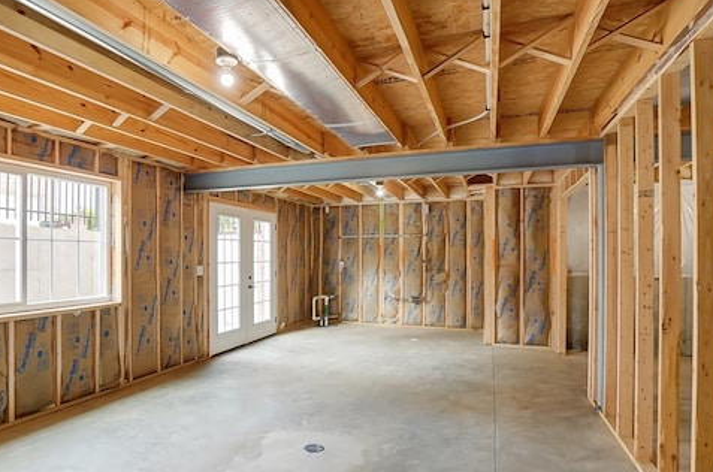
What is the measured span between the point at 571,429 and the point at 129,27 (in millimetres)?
3995

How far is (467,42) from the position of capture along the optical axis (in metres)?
2.54

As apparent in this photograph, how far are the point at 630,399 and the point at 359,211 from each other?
5827mm

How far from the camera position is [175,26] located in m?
2.27

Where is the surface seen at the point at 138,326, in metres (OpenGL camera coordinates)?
(-2.39, -0.99, -4.45)

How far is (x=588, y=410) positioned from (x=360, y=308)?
196 inches

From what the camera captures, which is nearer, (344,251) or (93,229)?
(93,229)

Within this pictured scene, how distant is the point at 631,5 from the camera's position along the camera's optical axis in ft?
7.62

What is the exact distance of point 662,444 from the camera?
2445 mm

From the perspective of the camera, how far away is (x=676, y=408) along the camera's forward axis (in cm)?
240

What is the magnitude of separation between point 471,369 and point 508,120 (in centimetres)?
284

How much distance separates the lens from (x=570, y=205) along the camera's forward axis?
6.72 metres

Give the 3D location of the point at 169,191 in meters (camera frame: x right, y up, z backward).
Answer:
(-2.22, 0.52, -4.90)

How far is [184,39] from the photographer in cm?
238

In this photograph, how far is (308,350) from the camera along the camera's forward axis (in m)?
6.00

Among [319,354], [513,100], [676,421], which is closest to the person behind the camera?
[676,421]

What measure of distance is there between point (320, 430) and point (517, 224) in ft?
15.1

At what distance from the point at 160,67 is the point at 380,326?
650 centimetres

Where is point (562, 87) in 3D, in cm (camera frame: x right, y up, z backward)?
(127, 92, -281)

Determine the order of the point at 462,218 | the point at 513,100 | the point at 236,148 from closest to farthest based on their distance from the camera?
the point at 513,100, the point at 236,148, the point at 462,218

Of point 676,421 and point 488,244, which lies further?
point 488,244

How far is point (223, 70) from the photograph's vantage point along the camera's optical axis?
257cm

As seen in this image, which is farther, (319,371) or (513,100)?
(319,371)
